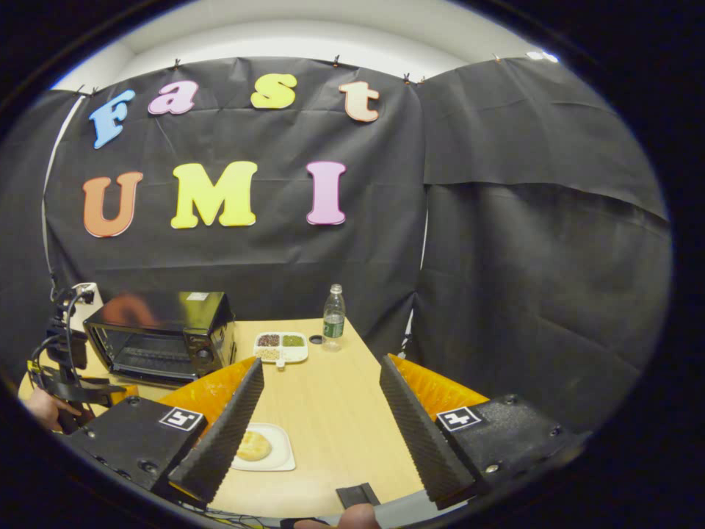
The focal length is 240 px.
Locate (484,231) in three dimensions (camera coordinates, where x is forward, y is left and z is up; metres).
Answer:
(0.775, -0.495, 0.141)

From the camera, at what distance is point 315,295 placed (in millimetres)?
1014

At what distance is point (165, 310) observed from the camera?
413 millimetres

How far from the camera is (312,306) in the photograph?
1017 mm

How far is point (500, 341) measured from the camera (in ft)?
2.171

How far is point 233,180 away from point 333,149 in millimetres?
475

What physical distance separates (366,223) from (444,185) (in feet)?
1.376

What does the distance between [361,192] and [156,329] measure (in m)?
0.964

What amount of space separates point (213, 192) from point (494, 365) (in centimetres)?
132.7

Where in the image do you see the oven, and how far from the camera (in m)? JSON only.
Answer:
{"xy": [164, 334], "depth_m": 0.337}

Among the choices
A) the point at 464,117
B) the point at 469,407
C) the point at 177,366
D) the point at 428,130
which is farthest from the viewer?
the point at 428,130

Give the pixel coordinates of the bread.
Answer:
(253, 445)

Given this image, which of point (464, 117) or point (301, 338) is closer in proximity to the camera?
point (301, 338)

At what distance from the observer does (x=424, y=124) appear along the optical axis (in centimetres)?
104.6

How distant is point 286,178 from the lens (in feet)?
3.013

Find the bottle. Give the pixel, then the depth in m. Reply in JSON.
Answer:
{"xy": [332, 327], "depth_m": 0.628}

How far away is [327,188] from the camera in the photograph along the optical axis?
975 mm

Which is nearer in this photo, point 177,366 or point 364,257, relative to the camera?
point 177,366

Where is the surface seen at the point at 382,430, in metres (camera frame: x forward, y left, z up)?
(0.370, -0.077, -0.386)

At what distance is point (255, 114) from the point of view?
0.802 metres
